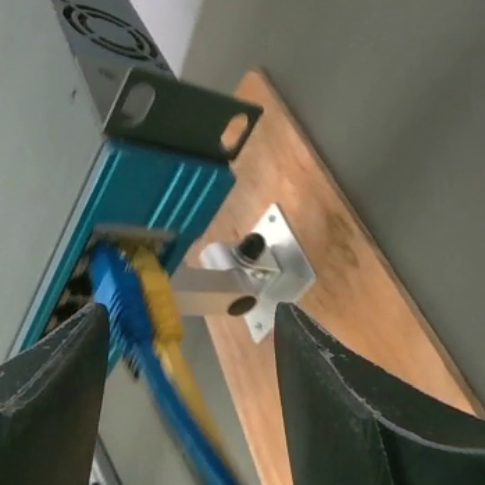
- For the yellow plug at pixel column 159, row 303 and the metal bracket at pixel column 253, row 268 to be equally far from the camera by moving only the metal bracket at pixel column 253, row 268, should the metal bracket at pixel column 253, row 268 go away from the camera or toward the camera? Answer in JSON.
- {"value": "toward the camera"}
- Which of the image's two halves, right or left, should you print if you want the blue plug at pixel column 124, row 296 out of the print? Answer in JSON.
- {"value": "right"}
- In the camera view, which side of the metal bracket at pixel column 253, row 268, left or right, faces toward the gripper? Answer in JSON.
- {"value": "left"}
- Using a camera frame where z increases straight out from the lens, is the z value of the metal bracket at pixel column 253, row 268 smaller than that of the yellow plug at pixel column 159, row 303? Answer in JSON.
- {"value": "no"}
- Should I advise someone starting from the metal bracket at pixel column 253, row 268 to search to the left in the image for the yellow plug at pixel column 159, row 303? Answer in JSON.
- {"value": "yes"}
